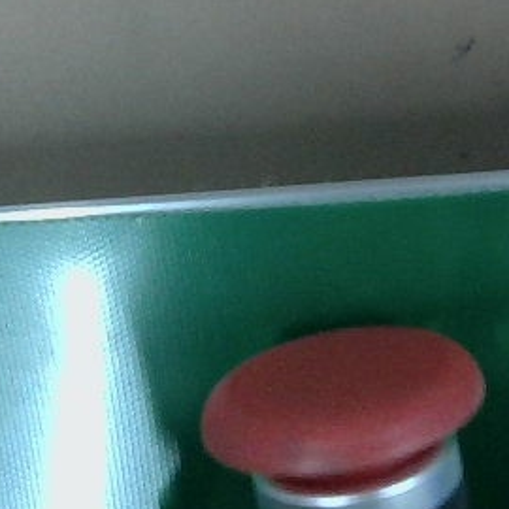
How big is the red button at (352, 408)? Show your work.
Actual size ≈ 4.1 cm
Edges: (202, 430), (483, 389)
Size in the image = √((483 - 202)² + (430 - 389)²) = 284 px
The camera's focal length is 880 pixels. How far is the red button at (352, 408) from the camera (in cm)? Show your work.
Distance = focal length · actual size / size in the image = 880 · 4.1 / 284 = 12.7 cm
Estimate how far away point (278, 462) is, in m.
0.118
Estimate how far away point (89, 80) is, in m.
0.211
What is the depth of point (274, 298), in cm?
14.1
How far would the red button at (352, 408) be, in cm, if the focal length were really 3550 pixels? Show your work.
Distance = focal length · actual size / size in the image = 3550 · 4.1 / 284 = 51.2 cm
